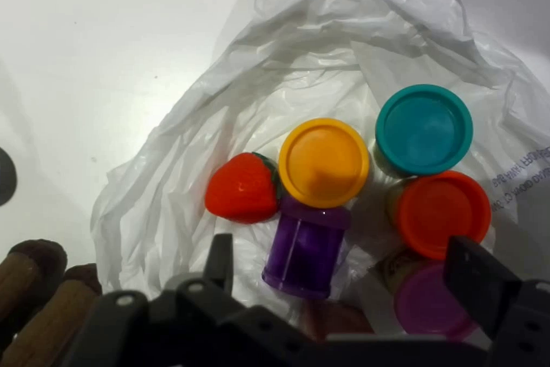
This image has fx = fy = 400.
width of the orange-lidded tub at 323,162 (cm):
5.1
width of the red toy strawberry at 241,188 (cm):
4.3
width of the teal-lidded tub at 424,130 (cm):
5.3
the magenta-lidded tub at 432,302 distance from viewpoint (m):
0.233
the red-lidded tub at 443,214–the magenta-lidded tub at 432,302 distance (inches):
2.0
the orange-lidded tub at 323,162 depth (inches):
8.9
